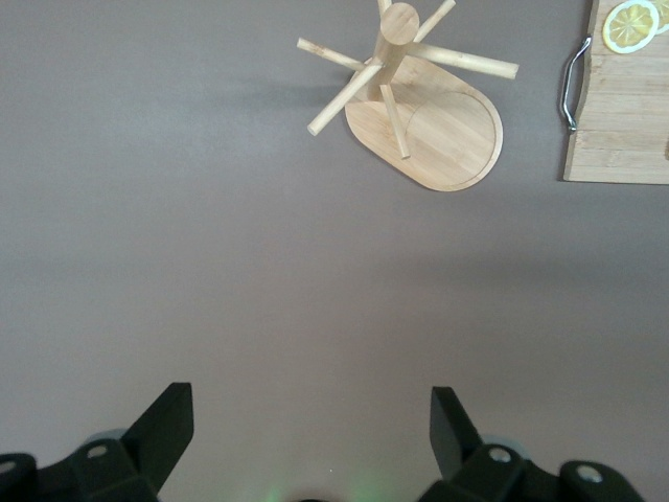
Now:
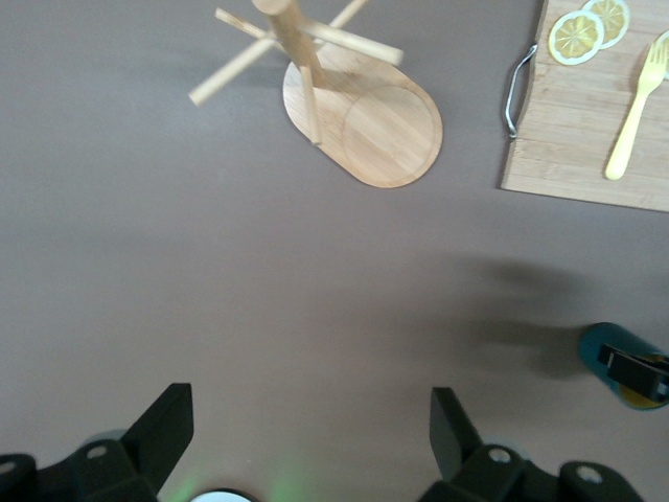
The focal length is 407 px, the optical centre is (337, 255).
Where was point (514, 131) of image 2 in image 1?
[573, 123]
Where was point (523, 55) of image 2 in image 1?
[577, 49]
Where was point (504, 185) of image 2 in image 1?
[567, 177]
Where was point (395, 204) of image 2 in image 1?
[460, 206]
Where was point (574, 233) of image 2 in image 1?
[639, 217]
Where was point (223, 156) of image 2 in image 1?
[289, 176]
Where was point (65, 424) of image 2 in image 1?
hidden
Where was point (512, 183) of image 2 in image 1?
[575, 174]
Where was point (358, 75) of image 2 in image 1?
[416, 86]
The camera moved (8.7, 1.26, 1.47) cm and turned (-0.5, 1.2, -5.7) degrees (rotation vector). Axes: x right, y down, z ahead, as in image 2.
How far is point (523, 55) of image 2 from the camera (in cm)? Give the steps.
Same point in image 1: (577, 49)
Lens distortion: small
Corrected for the turn = (577, 49) rotated by (0.5, -1.2, 5.7) degrees = (586, 71)
Disparity in x = 586 − 523 = 63 px
Pixels from centre = 586 − 337 = 249 px
Depth = (focal length × move right − pixels from centre × move ahead) ÷ disparity = (407 × 8.7 − 249 × 1.47) ÷ 63 = (3540.9 − 366.03) ÷ 63 = 3174.87 ÷ 63 = 50.4 cm
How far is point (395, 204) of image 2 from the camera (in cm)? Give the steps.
Same point in image 1: (460, 206)
Lens distortion: small
Corrected for the turn = (460, 206) rotated by (0.5, -1.2, 5.7) degrees = (455, 215)
Disparity in x = 455 − 395 = 60 px
Pixels from centre = 455 − 337 = 118 px
Depth = (focal length × move right − pixels from centre × move ahead) ÷ disparity = (407 × 8.7 − 118 × 1.47) ÷ 60 = (3540.9 − 173.46) ÷ 60 = 3367.44 ÷ 60 = 56.1 cm
